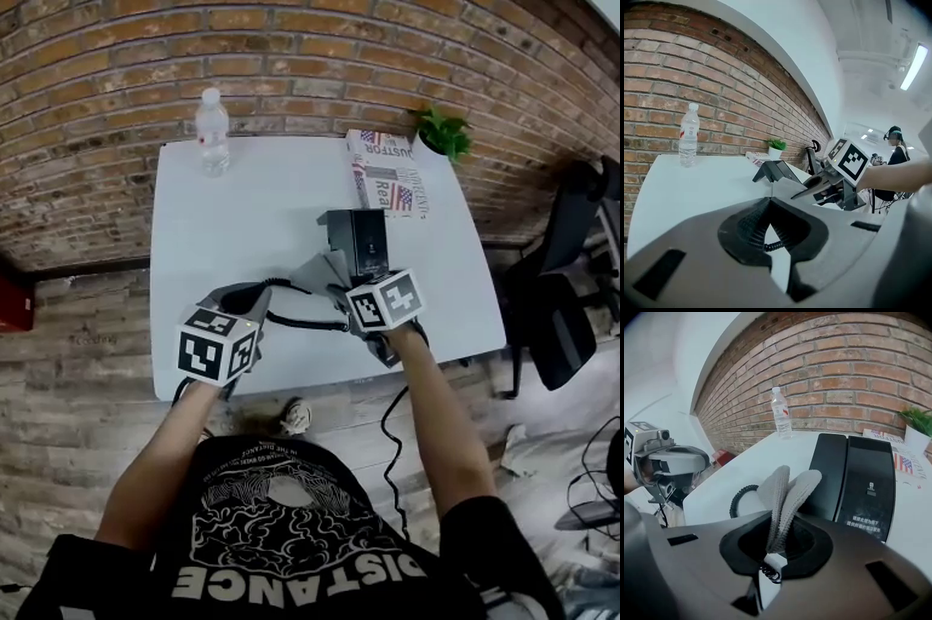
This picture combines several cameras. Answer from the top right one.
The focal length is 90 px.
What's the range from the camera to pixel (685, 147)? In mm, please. 215 millimetres
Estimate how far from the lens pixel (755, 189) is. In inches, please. 11.8 inches
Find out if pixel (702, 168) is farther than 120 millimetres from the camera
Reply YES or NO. YES
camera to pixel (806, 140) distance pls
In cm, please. 130.8 centimetres
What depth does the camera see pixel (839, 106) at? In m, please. 1.817 metres
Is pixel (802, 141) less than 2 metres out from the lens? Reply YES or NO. YES
